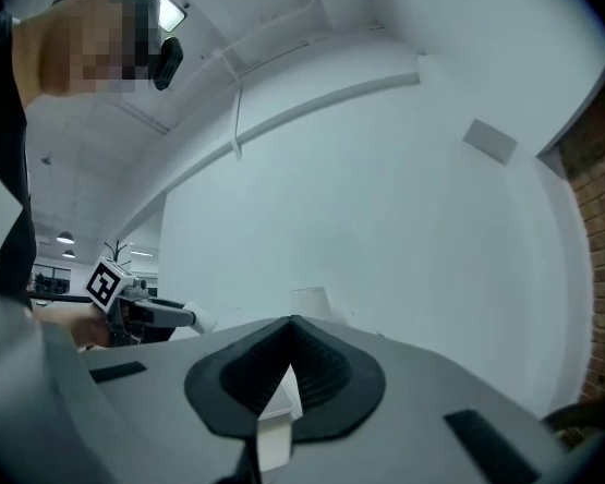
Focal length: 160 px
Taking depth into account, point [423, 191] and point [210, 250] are 1.165 m apart.
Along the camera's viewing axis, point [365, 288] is 0.612 m out.
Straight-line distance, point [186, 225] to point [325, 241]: 1.083 m.
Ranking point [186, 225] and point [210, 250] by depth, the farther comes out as point [186, 225].
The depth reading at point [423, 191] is 0.583 m.
